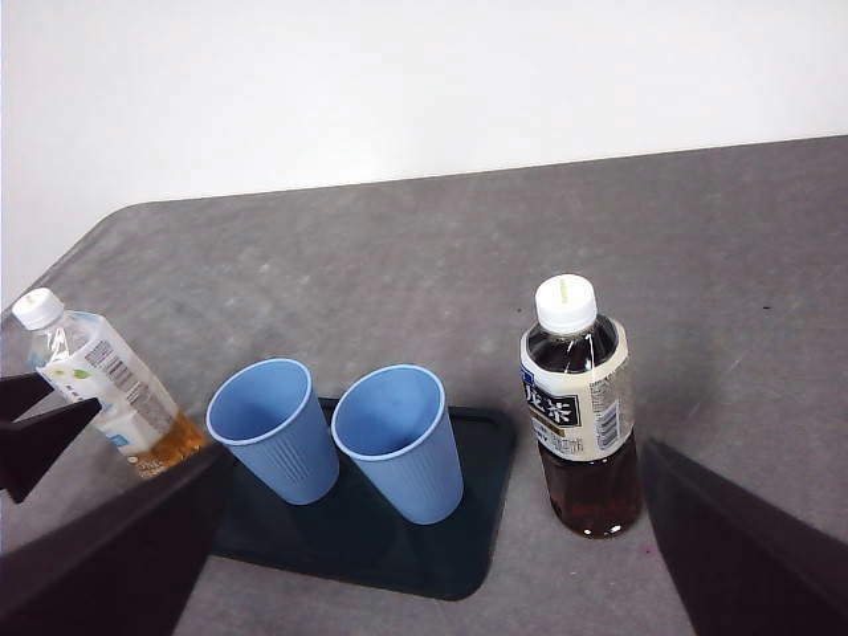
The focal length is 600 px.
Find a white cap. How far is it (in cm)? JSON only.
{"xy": [566, 310], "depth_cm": 30.6}
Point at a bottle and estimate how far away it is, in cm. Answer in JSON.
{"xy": [578, 394], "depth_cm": 32.0}
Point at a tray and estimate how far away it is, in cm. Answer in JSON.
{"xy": [349, 537], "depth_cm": 47.0}
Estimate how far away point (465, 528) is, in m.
0.450
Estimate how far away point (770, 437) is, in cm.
44.5
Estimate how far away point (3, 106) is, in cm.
95.2
